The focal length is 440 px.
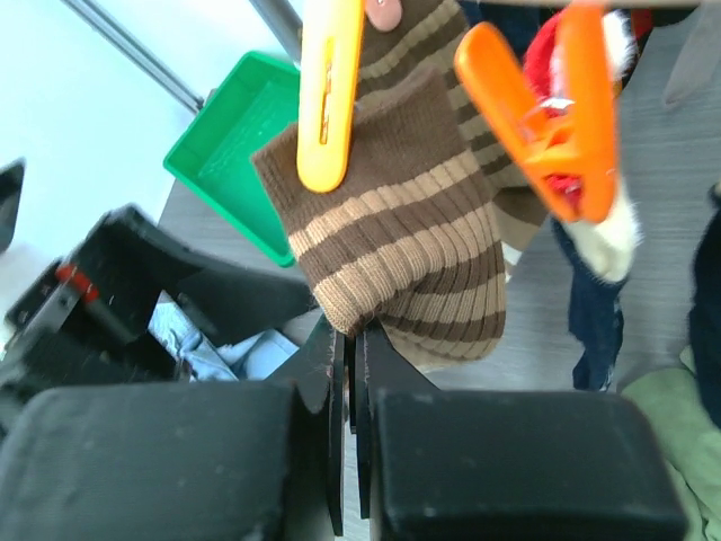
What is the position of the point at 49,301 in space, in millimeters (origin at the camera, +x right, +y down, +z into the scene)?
(-132, 13, 184)

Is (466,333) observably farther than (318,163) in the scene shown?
Yes

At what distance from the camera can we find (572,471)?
31mm

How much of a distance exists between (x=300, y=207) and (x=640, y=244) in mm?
421

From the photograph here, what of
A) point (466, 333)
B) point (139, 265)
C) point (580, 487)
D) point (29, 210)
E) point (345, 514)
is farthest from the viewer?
point (29, 210)

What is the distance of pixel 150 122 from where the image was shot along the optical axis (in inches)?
32.61

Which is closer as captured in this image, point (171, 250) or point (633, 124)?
point (171, 250)

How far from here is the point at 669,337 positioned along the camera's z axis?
0.381m

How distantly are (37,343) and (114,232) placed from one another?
0.094m

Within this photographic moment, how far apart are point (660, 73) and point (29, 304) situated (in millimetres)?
587

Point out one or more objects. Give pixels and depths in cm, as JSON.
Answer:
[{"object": "yellow peg", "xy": [329, 96], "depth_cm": 9.6}, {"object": "brown-and-tan striped sock", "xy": [406, 231], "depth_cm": 11.2}]

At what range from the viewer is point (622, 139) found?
0.464 metres

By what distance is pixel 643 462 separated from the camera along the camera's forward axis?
0.031 m

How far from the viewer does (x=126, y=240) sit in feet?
0.769

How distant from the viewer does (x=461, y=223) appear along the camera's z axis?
4.77 inches

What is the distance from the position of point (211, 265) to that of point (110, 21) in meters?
0.721

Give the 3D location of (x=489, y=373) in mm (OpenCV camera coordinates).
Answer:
(127, 103, 439)

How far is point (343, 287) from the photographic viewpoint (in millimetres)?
108
